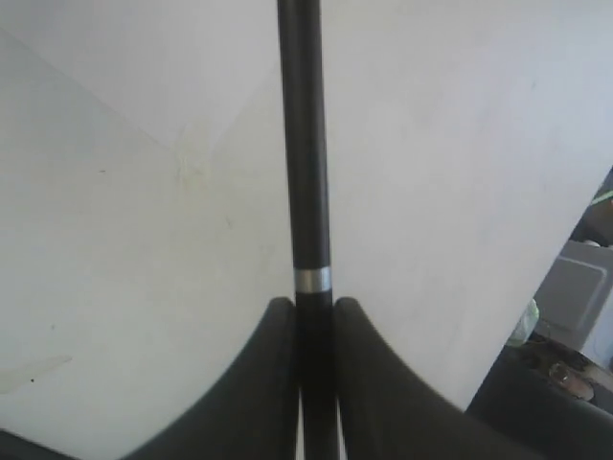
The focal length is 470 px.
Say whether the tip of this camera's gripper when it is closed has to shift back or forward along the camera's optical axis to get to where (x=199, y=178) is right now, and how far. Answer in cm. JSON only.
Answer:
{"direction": "forward", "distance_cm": 18.2}

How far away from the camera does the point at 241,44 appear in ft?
0.989

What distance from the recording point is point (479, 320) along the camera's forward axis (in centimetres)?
40.1

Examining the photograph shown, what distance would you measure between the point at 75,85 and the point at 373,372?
0.256 meters

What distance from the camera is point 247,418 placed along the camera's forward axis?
0.070 meters

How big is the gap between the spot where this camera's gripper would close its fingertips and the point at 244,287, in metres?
0.207

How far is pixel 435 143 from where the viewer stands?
365 millimetres

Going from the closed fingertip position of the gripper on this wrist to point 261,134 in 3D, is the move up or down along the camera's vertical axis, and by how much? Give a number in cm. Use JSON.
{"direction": "up", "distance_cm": 8.4}

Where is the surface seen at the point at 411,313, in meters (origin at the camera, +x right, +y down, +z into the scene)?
(0.084, 0.082, 0.375)

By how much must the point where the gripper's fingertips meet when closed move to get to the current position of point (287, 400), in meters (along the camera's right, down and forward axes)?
(-0.005, 0.003, -0.028)

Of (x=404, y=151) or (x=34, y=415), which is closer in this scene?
(x=34, y=415)

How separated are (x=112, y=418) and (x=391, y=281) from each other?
21.3 centimetres

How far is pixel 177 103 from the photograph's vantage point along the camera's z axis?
292 millimetres

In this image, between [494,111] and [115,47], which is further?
[494,111]

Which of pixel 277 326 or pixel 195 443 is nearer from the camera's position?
pixel 195 443

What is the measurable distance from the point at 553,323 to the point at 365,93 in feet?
3.980

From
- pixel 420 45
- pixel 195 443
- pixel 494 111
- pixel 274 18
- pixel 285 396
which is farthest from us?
pixel 494 111

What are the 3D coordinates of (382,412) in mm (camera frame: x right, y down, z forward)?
(11, 30, 70)

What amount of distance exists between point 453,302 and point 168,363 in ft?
0.745

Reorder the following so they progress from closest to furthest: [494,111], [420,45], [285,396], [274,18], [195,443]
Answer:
[195,443], [285,396], [274,18], [420,45], [494,111]

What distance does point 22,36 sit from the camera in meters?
0.258

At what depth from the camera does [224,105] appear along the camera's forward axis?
0.992 feet

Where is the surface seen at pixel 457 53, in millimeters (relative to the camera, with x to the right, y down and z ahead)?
(115, -119, 361)

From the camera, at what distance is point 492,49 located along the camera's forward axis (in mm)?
373

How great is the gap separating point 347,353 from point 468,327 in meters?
0.340

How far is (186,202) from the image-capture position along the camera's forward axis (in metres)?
0.301

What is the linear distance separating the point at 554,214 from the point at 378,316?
0.188 m
